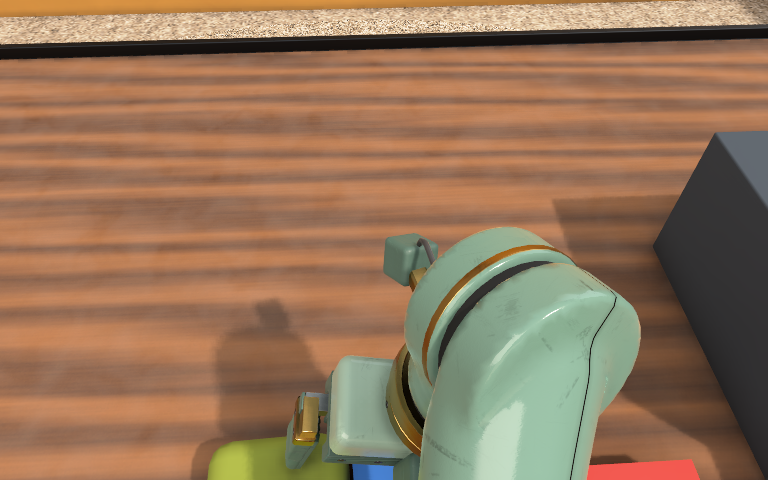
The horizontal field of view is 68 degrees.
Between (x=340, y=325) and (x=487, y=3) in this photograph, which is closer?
(x=340, y=325)

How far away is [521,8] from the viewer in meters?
2.592

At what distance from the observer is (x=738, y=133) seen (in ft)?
1.587

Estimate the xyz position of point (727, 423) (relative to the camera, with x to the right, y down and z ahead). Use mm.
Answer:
(284, 152, 471)

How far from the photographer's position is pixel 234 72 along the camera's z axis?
81.0 centimetres

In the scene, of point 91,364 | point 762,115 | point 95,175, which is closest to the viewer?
point 91,364

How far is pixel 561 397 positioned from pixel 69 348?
1.546ft

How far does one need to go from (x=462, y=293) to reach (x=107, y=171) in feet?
1.931

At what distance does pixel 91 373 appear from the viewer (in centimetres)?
49.9

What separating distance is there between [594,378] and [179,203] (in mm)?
536

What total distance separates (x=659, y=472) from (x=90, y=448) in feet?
1.415

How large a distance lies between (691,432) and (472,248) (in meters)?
0.359

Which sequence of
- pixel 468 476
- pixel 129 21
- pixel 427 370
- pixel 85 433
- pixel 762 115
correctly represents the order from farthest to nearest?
1. pixel 129 21
2. pixel 762 115
3. pixel 85 433
4. pixel 427 370
5. pixel 468 476

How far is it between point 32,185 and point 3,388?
0.264 meters

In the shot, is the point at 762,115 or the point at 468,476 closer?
the point at 468,476

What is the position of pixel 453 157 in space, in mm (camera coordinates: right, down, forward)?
(84, -100, 690)

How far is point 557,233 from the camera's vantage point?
2.000 feet

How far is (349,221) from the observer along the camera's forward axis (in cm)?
62.0

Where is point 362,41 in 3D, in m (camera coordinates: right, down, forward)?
(-0.032, -0.293, 0.842)

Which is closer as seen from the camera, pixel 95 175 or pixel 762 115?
pixel 95 175

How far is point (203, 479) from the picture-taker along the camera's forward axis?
17.32 inches

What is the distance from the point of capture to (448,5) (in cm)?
259.6

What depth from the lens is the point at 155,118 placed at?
739 millimetres
